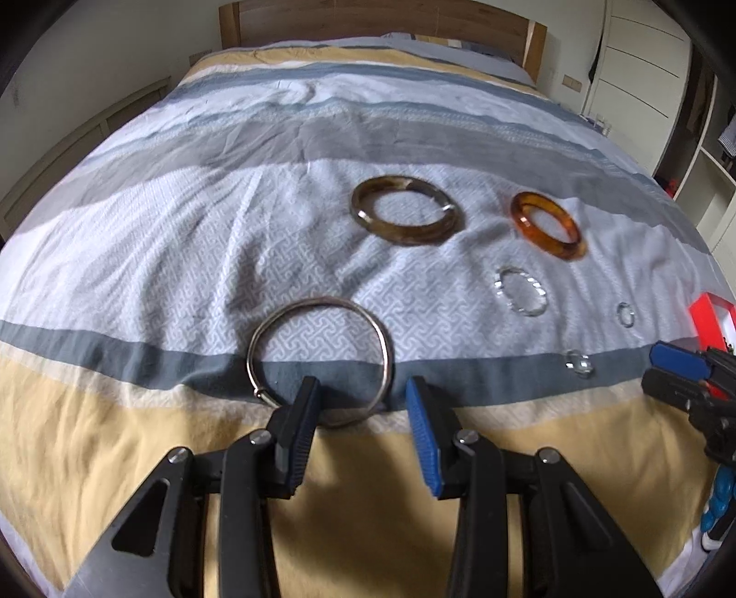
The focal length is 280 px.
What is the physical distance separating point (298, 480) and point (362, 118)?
375mm

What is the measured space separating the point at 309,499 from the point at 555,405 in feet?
0.405

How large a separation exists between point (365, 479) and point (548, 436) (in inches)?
3.47

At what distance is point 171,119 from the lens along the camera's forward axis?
0.395 m

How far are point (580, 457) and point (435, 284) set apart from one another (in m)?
0.125

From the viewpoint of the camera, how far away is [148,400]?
10.0 centimetres

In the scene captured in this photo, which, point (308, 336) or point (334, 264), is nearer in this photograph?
point (308, 336)

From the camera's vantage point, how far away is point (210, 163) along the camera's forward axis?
0.228 meters

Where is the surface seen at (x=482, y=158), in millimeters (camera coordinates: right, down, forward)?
(129, -166, 259)

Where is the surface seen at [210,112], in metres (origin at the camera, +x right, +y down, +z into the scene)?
(-0.288, -0.370, 0.376)

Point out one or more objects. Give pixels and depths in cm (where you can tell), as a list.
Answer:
- wooden headboard (381, 18)
- translucent amber bangle (549, 226)
- thin silver wire bangle (319, 359)
- dark olive-brown stone bangle (405, 212)
- twisted silver ring-shaped bracelet (522, 292)
- striped bedspread (183, 229): 16.3 cm

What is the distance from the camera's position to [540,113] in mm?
508

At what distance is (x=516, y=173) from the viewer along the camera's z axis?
0.813ft

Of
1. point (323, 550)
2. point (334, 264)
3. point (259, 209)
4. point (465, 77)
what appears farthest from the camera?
point (465, 77)

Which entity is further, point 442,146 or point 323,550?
point 442,146

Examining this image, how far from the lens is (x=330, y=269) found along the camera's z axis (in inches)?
6.03

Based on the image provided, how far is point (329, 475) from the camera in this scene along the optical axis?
96 mm

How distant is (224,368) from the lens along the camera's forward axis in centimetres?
11.8
